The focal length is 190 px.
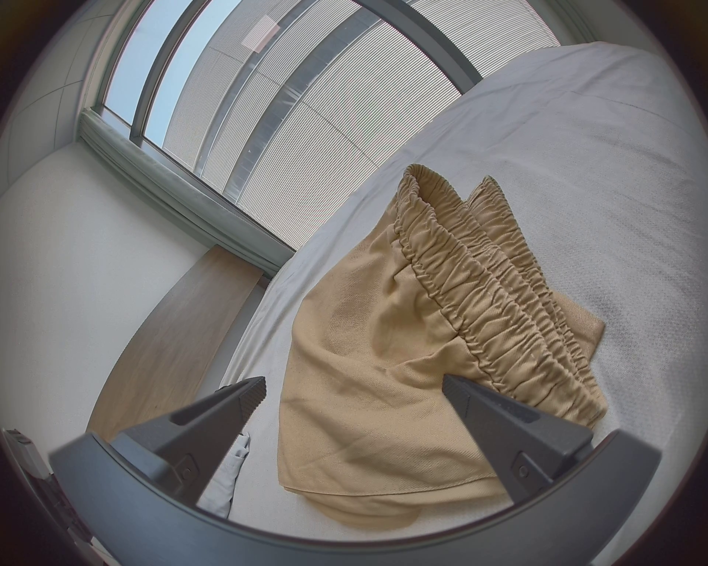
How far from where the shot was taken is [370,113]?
715mm

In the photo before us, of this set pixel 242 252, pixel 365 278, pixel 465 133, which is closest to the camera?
pixel 365 278

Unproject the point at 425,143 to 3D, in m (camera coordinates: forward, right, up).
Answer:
(0.439, 0.201, 0.388)

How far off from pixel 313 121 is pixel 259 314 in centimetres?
98.6

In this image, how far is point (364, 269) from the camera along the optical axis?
0.533ft

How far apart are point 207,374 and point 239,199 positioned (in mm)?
1006

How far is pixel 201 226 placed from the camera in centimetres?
98.7

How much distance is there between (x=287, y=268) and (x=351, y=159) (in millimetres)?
646

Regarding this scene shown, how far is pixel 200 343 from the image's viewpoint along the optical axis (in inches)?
29.90

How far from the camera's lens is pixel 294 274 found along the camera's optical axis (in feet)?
2.30

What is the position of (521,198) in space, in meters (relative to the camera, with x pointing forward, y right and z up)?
(0.120, 0.142, 0.072)

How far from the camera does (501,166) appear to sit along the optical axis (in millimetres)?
158

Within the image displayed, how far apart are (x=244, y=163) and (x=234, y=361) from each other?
1051 millimetres

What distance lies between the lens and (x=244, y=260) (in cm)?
119.3

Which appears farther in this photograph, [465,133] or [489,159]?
[465,133]

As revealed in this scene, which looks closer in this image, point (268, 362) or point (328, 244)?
point (268, 362)

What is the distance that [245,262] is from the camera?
1.19 m

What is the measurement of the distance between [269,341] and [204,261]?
928 millimetres

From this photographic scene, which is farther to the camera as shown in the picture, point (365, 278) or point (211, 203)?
point (211, 203)

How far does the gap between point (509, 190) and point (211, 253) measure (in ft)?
4.61

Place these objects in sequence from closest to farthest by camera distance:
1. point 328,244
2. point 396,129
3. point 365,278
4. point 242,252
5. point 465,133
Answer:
point 365,278
point 465,133
point 328,244
point 396,129
point 242,252

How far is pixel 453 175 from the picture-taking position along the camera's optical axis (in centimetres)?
22.7

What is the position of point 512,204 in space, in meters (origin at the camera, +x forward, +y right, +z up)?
(0.126, 0.135, 0.067)
